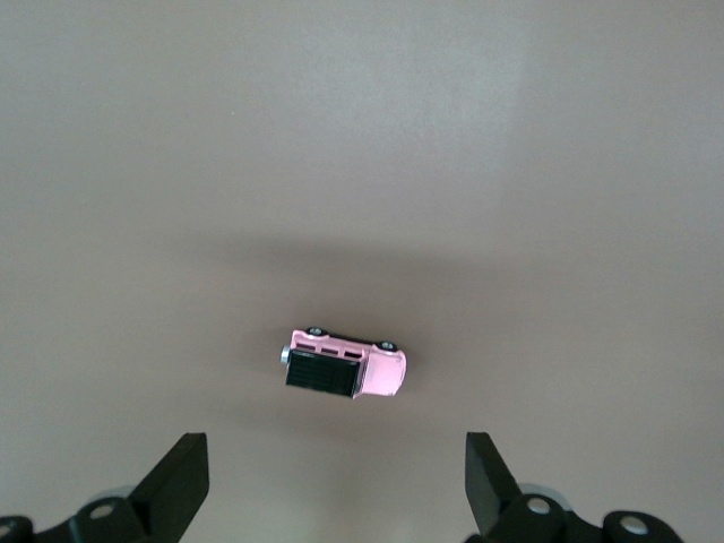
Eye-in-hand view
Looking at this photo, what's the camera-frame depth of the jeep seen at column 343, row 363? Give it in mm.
It's about 438 mm away.
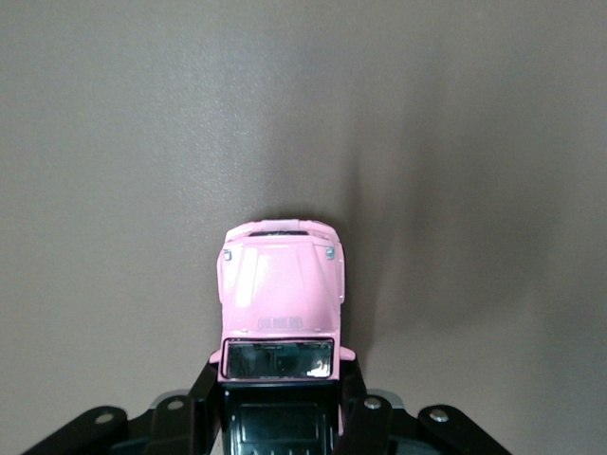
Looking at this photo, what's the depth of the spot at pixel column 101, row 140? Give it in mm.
It's about 165 mm away.
